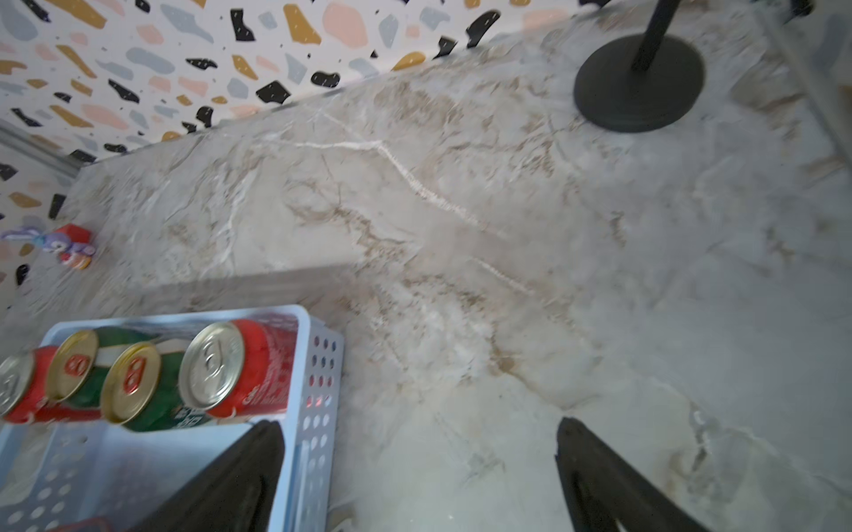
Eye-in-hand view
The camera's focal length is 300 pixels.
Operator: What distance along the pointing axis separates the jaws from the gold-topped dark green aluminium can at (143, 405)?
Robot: About 8.3 centimetres.
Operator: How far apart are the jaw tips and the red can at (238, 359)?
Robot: About 16.1 centimetres.
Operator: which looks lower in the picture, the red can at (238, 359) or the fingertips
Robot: The fingertips.
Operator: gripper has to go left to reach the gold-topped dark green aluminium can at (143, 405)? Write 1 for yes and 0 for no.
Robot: 1
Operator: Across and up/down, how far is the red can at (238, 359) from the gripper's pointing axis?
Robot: 12.2 centimetres to the left / 5.4 centimetres down.
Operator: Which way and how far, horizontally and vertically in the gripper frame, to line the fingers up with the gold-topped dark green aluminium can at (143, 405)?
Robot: 19.7 centimetres to the left / 9.0 centimetres down.
